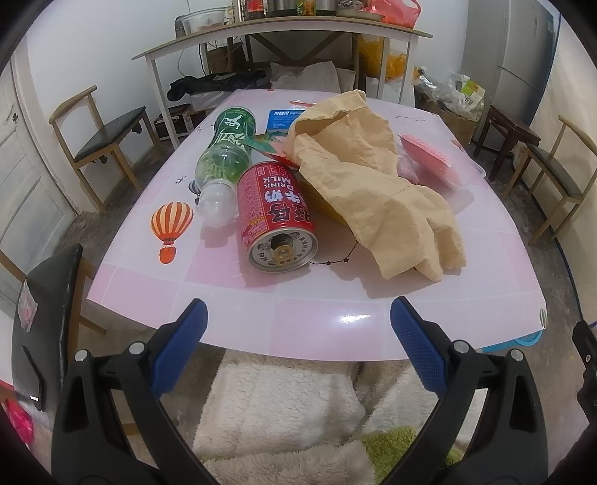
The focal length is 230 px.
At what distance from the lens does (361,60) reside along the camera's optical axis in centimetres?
128.4

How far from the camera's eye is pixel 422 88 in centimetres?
124.7

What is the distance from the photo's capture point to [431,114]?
486 mm

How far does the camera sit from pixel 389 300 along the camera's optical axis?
0.185 meters

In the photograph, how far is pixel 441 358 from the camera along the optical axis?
60 millimetres

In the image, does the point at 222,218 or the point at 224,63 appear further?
the point at 224,63

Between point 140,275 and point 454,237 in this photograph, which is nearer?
point 454,237

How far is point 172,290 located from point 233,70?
1.666m

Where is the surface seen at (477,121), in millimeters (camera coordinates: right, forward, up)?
(1241, 1076, 804)

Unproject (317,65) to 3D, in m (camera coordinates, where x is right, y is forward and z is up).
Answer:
(0.105, 1.066, 1.007)

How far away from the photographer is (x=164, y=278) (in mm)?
201

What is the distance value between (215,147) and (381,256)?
0.207 m

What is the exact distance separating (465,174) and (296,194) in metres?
0.324

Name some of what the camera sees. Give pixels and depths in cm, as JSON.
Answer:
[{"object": "red metal milk can", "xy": [276, 215], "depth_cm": 16.6}, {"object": "tabletop", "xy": [328, 317], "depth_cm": 18.0}, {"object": "green bottle", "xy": [224, 153], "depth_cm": 23.0}]

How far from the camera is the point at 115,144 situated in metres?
0.704

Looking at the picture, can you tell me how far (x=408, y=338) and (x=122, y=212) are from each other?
55.16 inches

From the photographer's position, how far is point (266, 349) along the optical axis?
0.164 m
